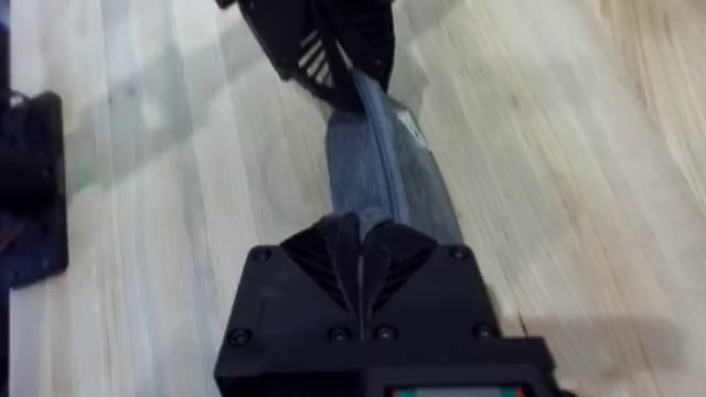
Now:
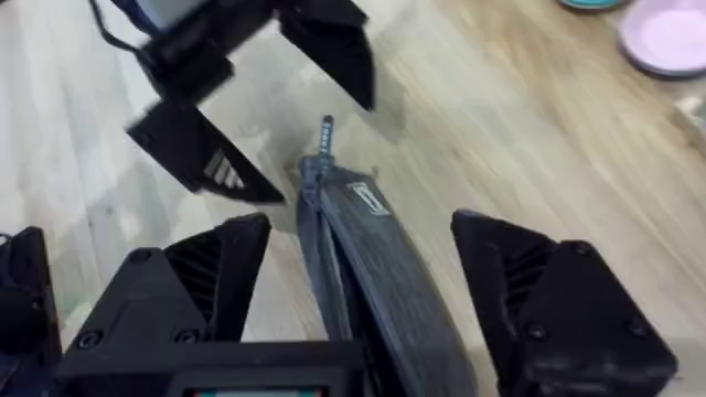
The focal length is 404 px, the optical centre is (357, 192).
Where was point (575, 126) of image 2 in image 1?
[656, 96]
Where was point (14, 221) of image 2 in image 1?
[34, 80]
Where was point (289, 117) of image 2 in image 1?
hidden
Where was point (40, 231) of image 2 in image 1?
[58, 98]
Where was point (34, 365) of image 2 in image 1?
[39, 231]
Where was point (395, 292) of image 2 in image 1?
[428, 230]
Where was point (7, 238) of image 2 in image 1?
[24, 98]
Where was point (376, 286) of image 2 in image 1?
[411, 219]
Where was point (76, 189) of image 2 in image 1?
[100, 62]
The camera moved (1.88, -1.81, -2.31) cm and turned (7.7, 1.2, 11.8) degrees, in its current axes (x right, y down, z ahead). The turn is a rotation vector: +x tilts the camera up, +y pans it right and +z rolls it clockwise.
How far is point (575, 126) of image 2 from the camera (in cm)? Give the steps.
Match in image 1: (656, 96)
Lens distortion: small
Corrected for the turn = (656, 96) rotated by (-7.7, -1.2, -11.8) degrees = (615, 97)
Shift in x = 615 - 575 = 40 px
Pixels from centre = 615 - 357 = 258 px
Depth = (focal length * move right - pixels from centre * move ahead) / shift = (404 * 1.88 - 258 * (-2.31)) / 40 = (759.52 - (-595.98)) / 40 = 1355.5 / 40 = 33.9 cm
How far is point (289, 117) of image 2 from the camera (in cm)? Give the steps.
Match in image 1: hidden, so can't triangulate
Estimated depth ~ 41.9 cm
